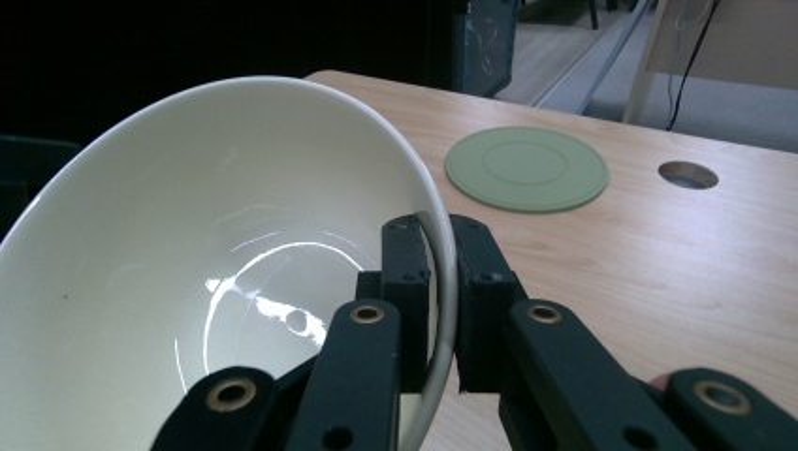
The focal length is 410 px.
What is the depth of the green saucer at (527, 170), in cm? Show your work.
Physical size ≈ 15.6 cm
Opposite edges: (446, 170), (606, 170)
Size in pixels = 606 - 446 = 160 px
Depth = focal length * physical size / size in pixels = 410 * 15.6 / 160 = 40.0 cm
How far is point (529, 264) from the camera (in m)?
0.318
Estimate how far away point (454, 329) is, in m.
0.079
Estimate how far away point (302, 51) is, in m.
1.393
